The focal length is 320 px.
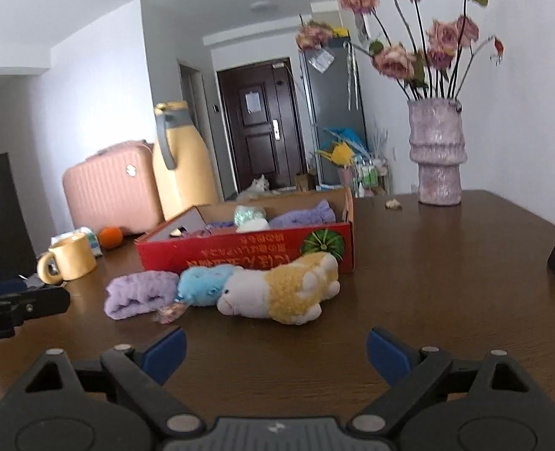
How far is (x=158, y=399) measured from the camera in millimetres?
66

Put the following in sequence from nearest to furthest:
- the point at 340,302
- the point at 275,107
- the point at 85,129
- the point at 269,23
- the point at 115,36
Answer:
the point at 340,302
the point at 115,36
the point at 85,129
the point at 269,23
the point at 275,107

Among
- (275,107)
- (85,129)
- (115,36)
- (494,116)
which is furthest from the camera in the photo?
(275,107)

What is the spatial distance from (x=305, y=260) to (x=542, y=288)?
30.0 cm

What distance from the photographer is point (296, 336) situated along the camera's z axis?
0.982 feet

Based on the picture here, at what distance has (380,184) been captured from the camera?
2190 mm

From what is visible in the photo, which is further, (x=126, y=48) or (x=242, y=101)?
(x=242, y=101)

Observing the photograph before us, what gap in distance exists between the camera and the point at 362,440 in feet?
0.17

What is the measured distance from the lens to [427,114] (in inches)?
23.39

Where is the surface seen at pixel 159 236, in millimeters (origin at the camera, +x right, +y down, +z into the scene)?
(-204, 17, 523)

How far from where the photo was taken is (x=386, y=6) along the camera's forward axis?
4.513 ft

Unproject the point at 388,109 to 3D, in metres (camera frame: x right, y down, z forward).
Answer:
(0.739, -0.793, 1.931)

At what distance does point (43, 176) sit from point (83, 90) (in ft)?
4.05

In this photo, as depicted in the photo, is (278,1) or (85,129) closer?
(85,129)

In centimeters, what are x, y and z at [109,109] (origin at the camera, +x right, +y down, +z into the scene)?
(-172.3, -123.8, 277.4)

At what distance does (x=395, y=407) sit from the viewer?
0.06 m

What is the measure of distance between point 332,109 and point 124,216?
2742 millimetres

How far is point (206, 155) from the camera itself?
0.72 meters

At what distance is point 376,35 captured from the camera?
176.3 cm

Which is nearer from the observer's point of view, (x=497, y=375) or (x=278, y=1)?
(x=497, y=375)

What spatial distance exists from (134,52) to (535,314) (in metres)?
3.42

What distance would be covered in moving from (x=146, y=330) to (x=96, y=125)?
10.763 feet

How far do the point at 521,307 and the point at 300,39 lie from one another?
0.57 m
